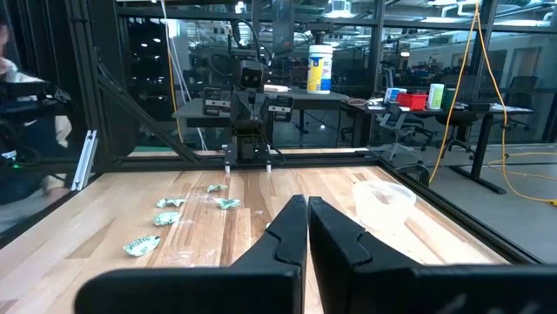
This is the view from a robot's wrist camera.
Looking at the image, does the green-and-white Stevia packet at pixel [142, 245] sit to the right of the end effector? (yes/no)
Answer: no
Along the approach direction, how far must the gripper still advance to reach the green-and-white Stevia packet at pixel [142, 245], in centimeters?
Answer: 25.1
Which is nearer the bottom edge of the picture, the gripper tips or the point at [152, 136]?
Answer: the gripper tips
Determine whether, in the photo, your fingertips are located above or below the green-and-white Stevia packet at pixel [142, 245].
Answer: above
